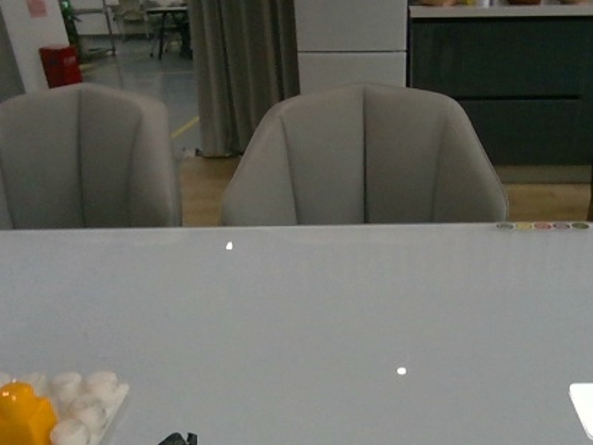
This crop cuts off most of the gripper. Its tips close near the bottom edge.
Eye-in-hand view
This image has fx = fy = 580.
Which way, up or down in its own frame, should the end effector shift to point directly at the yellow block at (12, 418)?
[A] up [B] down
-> [B] down
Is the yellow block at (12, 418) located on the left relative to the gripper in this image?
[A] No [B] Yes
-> [B] Yes
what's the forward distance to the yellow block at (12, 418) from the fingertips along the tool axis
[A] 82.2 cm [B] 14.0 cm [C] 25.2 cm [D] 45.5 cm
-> [C] 25.2 cm
